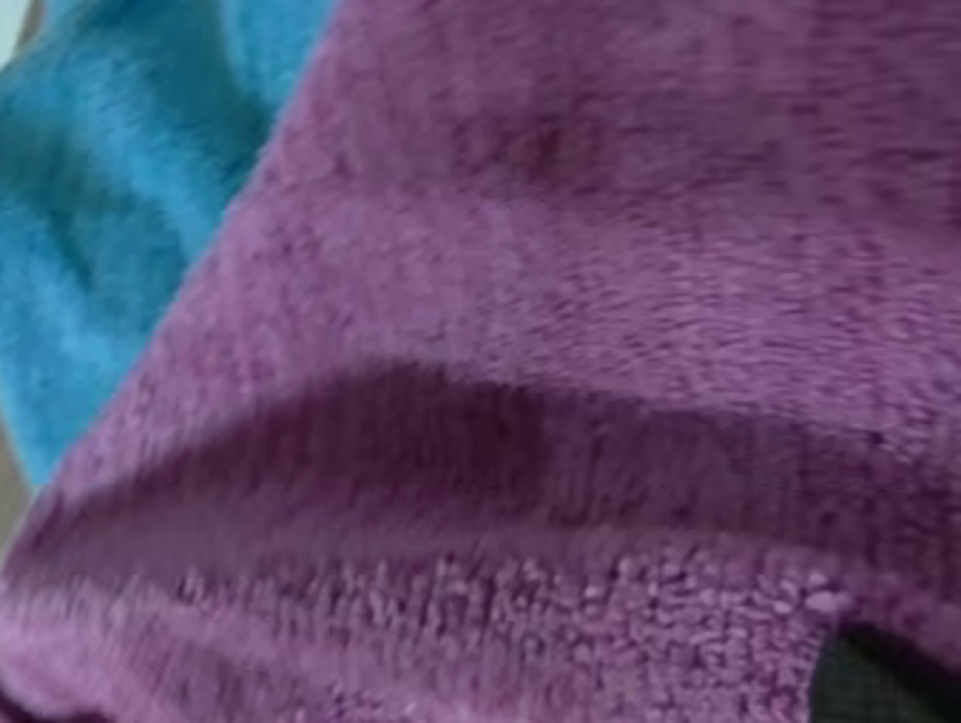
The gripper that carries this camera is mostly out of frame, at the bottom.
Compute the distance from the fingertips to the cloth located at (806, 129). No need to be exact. 0.08 meters.
